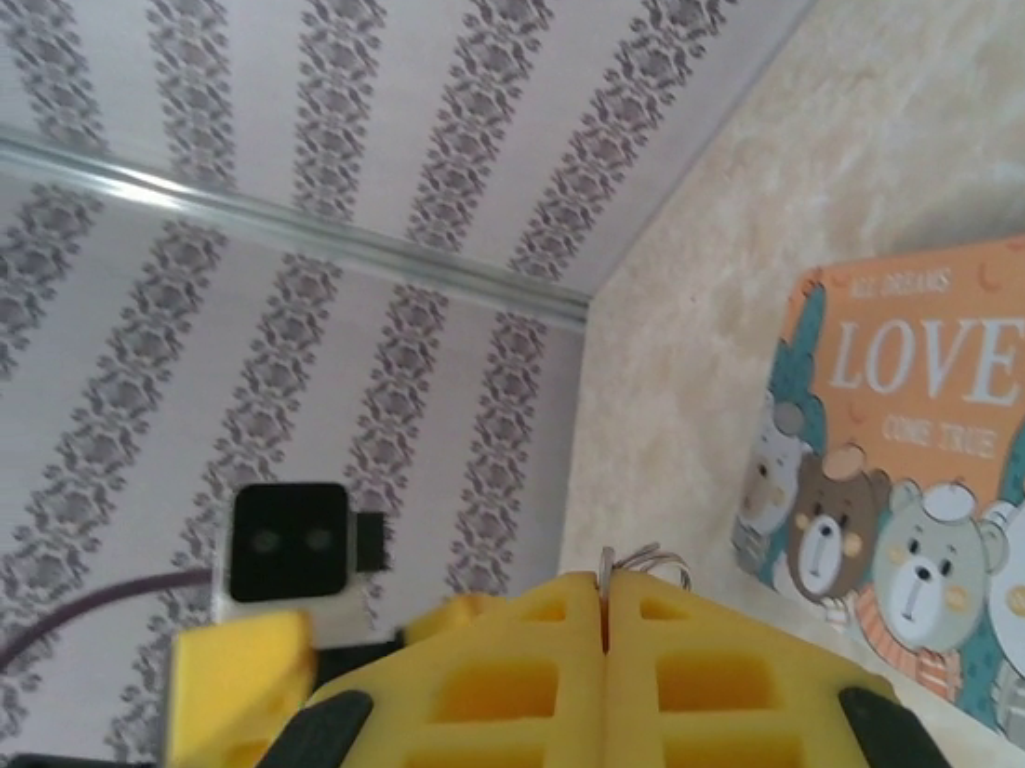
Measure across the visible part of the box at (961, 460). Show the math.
True size ≈ 13.0 cm
Edges: (961, 248), (961, 707)
Apparent size = 707 - 248 = 459 px
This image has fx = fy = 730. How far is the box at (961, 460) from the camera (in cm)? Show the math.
Depth = focal length * true size / apparent size = 730 * 13.0 / 459 = 20.7 cm
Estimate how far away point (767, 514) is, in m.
0.292
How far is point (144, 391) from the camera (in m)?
0.764
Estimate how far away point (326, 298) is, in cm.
88.4
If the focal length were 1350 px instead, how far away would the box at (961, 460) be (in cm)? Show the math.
Depth = focal length * true size / apparent size = 1350 * 13.0 / 459 = 38.2 cm
